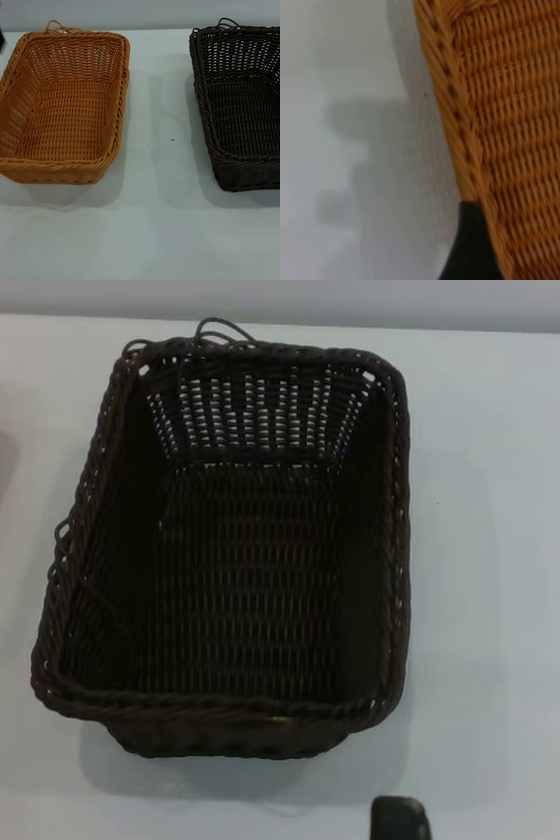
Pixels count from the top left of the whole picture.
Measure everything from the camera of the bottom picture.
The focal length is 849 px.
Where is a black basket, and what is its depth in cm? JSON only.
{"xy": [231, 548], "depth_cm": 60.7}
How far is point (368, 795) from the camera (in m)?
0.502
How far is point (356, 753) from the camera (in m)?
0.518
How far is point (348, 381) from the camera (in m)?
0.592
